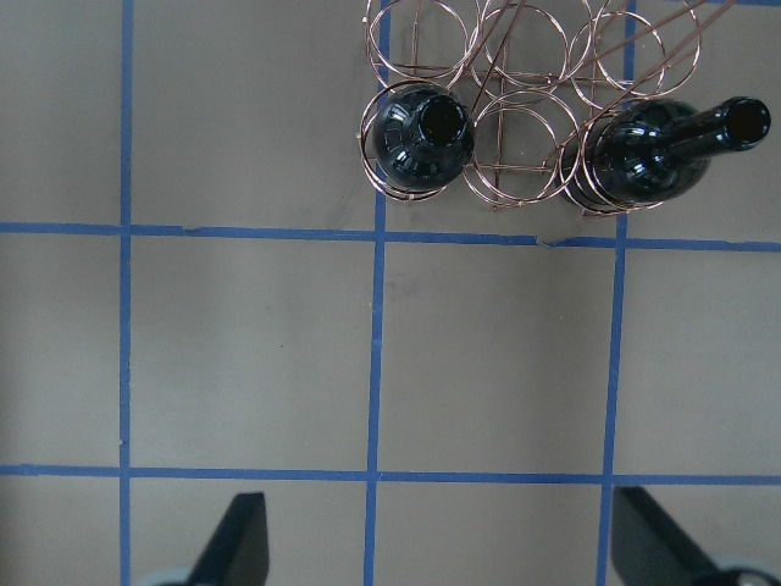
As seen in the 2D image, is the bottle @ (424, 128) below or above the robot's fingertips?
Above.
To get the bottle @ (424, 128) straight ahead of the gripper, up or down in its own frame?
Up.
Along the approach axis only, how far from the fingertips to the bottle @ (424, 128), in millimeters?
146 millimeters.
